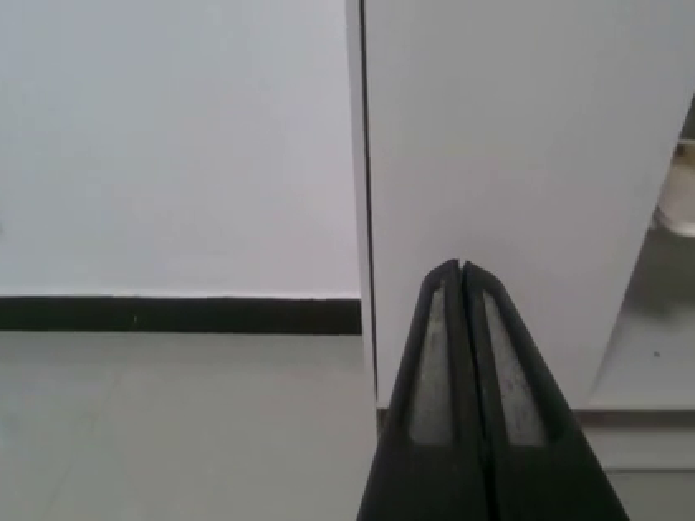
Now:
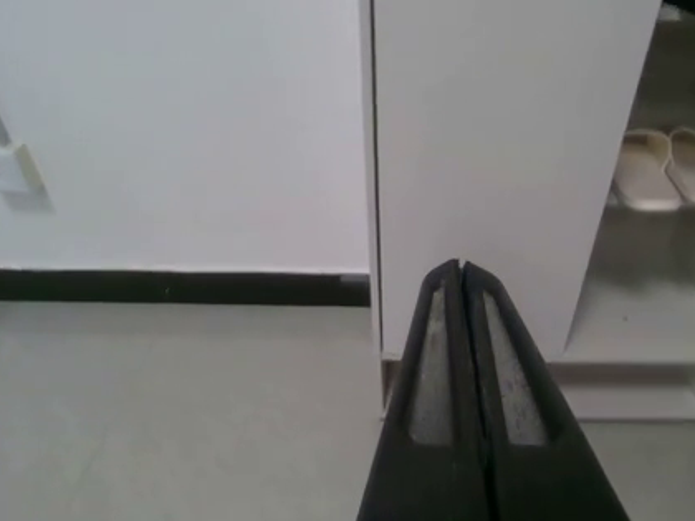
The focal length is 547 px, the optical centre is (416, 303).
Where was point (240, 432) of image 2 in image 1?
[213, 488]
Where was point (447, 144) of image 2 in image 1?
[456, 158]
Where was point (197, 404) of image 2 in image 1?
[164, 453]
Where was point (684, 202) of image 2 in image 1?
out of view
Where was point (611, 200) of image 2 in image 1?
[647, 223]
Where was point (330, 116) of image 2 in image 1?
[316, 123]
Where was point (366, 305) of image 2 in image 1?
[359, 330]
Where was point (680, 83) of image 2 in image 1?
out of view
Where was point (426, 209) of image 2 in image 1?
[429, 236]
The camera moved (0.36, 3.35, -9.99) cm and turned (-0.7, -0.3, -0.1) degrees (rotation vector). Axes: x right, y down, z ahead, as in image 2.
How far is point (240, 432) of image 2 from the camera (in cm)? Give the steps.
Match in image 1: (213, 488)
Lens distortion: small
Corrected for the turn = (213, 488) rotated by (0.7, 0.3, 0.1) degrees = (217, 480)
Parallax in y = 480 - 432 = 48 px
Pixels from centre = 480 - 303 = 177 px
Depth = (focal length * move down - pixels from centre * move ahead) / parallax = (547 * 3.35 - 177 * (-9.99)) / 48 = (1832.45 - (-1768.23)) / 48 = 3600.68 / 48 = 75.0 cm
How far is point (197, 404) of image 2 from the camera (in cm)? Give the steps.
Match in image 1: (164, 453)
Lens distortion: small
Corrected for the turn = (164, 453) rotated by (0.7, 0.3, 0.1) degrees = (168, 445)
Parallax in y = 445 - 404 = 41 px
Pixels from centre = 445 - 303 = 142 px
Depth = (focal length * move down - pixels from centre * move ahead) / parallax = (547 * 3.35 - 142 * (-9.99)) / 41 = (1832.45 - (-1418.58)) / 41 = 3251.03 / 41 = 79.3 cm
